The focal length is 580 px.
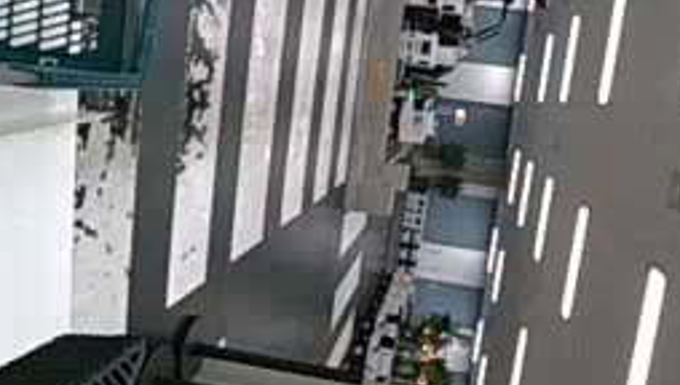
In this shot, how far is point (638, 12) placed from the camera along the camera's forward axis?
204.89 inches

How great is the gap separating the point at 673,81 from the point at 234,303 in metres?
3.492

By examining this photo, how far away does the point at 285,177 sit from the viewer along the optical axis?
410.7 cm

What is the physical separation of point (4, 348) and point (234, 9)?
2.458 meters

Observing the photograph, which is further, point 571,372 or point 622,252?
point 571,372

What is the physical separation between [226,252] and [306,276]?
2.169m

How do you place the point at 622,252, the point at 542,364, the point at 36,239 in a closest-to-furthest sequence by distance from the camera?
the point at 36,239, the point at 622,252, the point at 542,364

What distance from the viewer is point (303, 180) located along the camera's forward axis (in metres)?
4.695

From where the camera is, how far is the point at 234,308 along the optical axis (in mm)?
3532

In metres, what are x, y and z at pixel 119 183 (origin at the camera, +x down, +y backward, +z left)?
(-0.036, -2.113, 0.787)

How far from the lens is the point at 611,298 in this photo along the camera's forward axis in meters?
4.863

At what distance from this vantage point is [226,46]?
279.0 cm

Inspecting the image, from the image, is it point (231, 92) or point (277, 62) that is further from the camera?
point (277, 62)

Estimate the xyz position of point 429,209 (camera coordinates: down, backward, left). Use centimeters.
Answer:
(41.4, -1420.1, -221.0)

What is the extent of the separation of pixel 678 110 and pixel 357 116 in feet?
11.492

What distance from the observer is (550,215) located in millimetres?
8014

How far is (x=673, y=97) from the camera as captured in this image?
13.456ft

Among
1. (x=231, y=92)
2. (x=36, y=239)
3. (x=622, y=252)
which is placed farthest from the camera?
(x=622, y=252)

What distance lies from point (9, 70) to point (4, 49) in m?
0.167

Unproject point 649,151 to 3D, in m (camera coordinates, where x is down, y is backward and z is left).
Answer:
(-0.328, -4.452, -2.446)

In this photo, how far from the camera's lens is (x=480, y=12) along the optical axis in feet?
42.714

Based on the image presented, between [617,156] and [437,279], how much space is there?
9.275 meters

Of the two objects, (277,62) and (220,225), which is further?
(277,62)
